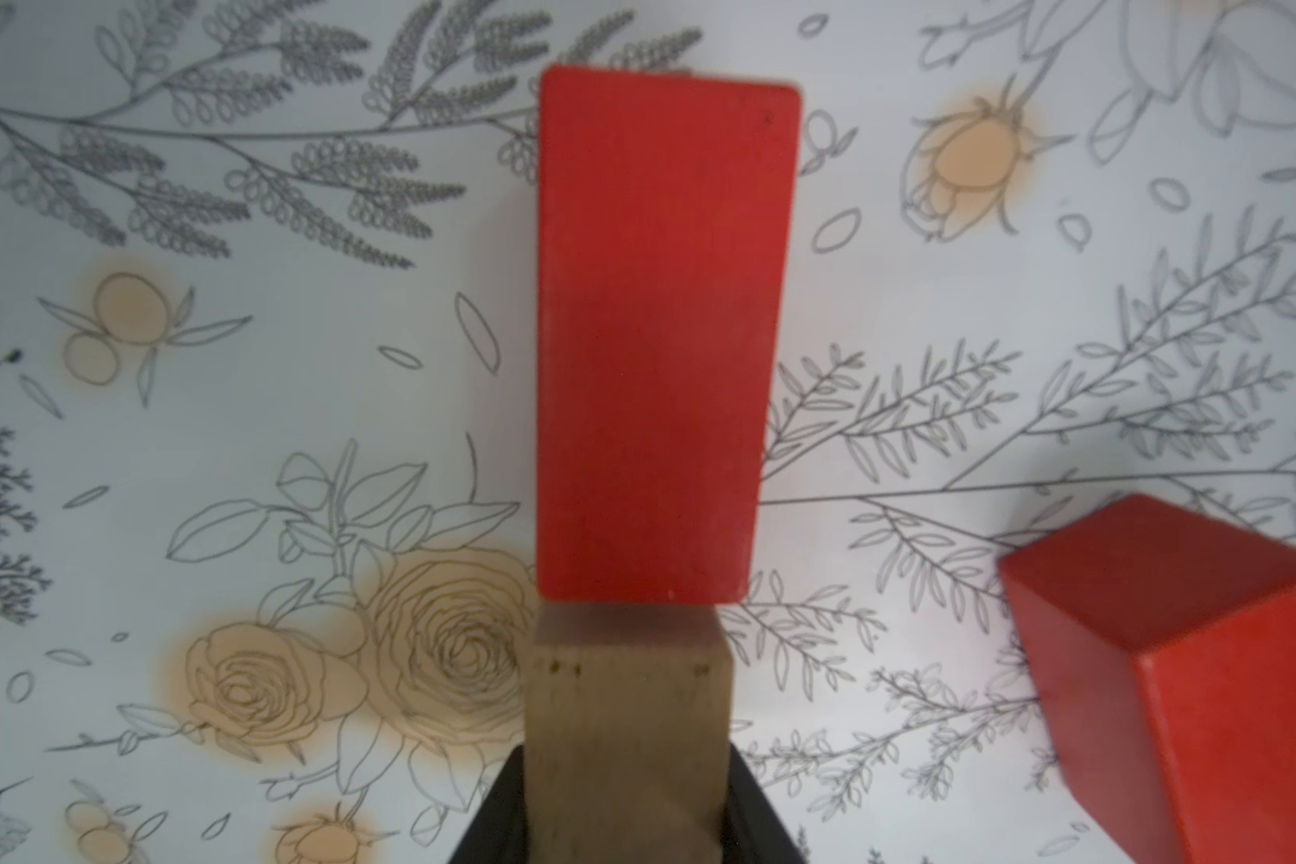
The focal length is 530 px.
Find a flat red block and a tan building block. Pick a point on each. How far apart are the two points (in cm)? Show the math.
Flat red block: at (661, 343), depth ≈ 6.1 cm
Tan building block: at (628, 734), depth ≈ 7.2 cm
Difference in the image plane ≈ 4.8 cm
Depth difference = 7.2 − 6.1 = 1.1 cm
Distance = √(difference in the image plane² + depth difference²) = √(4.8² + 1.1²) = 4.9 cm
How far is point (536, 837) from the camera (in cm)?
7.5
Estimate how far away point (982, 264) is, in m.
0.088
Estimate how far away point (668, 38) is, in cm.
7.9
